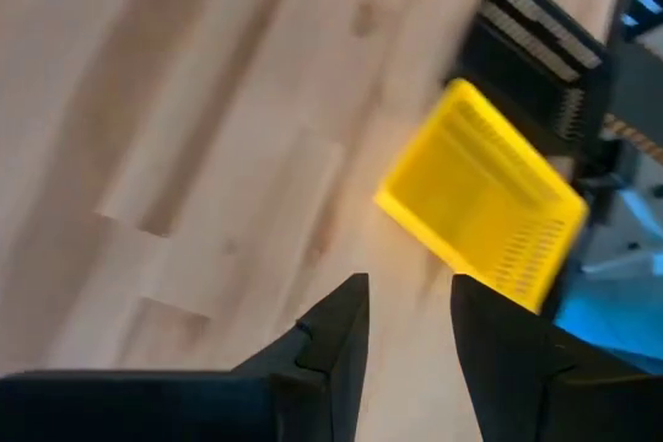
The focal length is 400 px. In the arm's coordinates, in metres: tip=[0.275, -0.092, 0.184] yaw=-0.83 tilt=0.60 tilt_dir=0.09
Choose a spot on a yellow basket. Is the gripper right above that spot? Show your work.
Yellow basket: pixel (474, 194)
Spot straight below the gripper: (290, 280)
Error right in the image: about 0.163 m
Error up in the image: about 0.076 m
Image right, in the arm's axes = (cos(yaw), sin(yaw)) = (cos(-0.83), sin(-0.83)) = (0.675, -0.738)
Image up, in the arm's axes = (-sin(yaw), cos(yaw)) = (0.738, 0.675)
Move = error right * image right + error up * image up = 0.163 * (0.675, -0.738) + 0.076 * (0.738, 0.675) = (0.166, -0.069) m
Goal = tip + move = (0.275, -0.092) + (0.166, -0.069) = (0.441, -0.161) m
Length of the move = sqrt(0.166^2 + (-0.069)^2) = 0.180 m
Lined up (within 0.02 m)? 0.180 >= 0.02, so no
